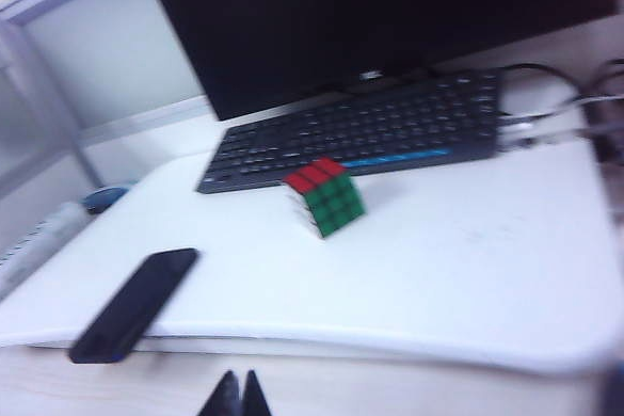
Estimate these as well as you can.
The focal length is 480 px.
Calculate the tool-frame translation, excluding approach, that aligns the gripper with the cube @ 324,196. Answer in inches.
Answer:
1.5 right, 7.3 down
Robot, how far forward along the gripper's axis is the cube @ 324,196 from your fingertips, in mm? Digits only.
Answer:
351
